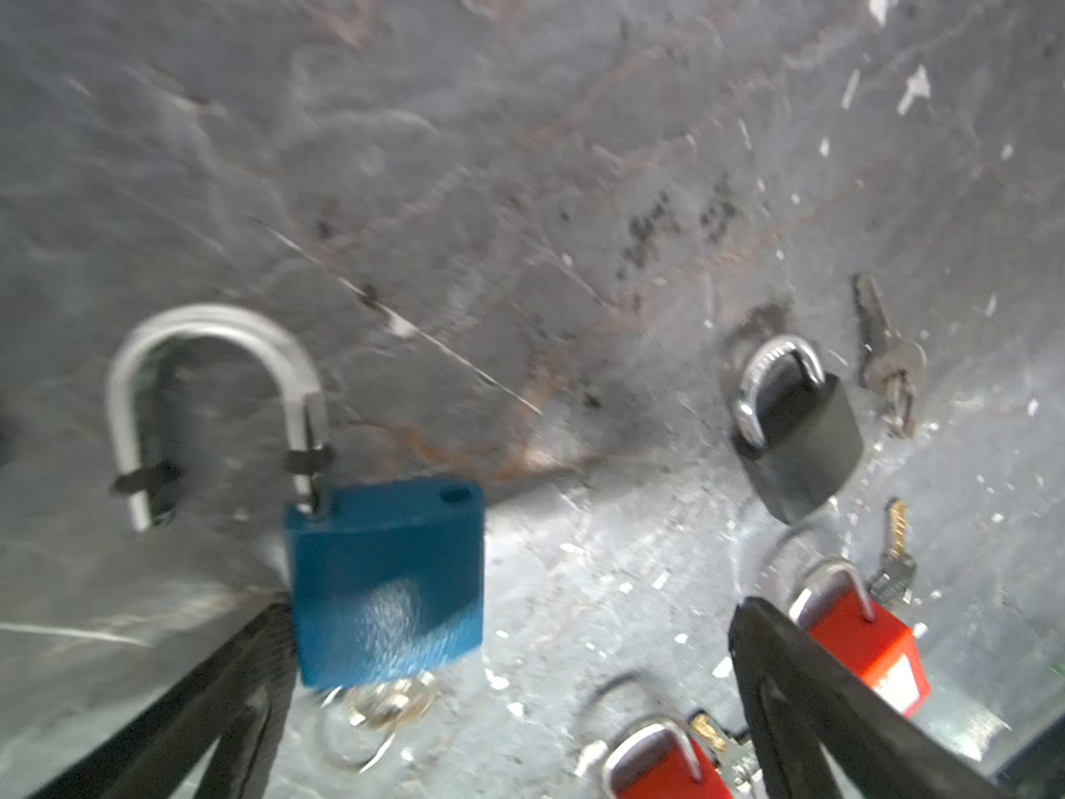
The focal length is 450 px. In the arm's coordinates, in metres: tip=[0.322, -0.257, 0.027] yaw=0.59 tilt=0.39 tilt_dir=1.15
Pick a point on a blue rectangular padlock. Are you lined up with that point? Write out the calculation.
Blue rectangular padlock: at (386, 581)
Where the gripper would land: (488, 580)
Offset right in the picture: about -0.024 m
Offset up in the picture: about 0.017 m
Picture right, in the arm's axes = (cos(yaw), sin(yaw)) = (cos(0.59), sin(0.59)) = (0.831, 0.556)
Picture up, in the arm's axes = (-sin(yaw), cos(yaw)) = (-0.556, 0.831)
Move = offset right * picture right + offset up * picture up = -0.024 * (0.831, 0.556) + 0.017 * (-0.556, 0.831) = (-0.029, 0.001) m
New position = tip + move = (0.322, -0.257) + (-0.029, 0.001) = (0.293, -0.256) m
Length of the move = sqrt((-0.029)^2 + 0.001^2) = 0.029 m
Lined up (within 0.02 m)? 0.029 >= 0.02, so no
